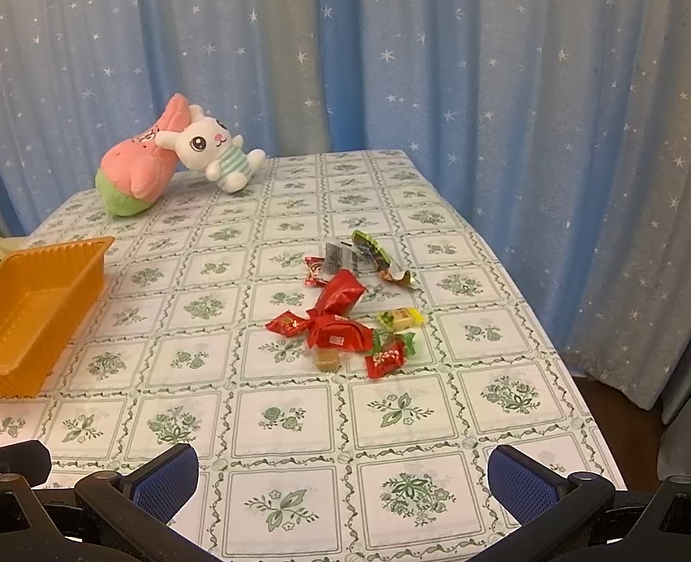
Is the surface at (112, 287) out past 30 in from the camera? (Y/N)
N
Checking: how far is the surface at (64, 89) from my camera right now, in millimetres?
1014
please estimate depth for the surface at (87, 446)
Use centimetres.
34.2
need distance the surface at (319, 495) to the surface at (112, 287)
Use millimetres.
432
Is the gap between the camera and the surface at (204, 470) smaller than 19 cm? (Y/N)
N
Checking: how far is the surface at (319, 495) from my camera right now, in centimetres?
30.2
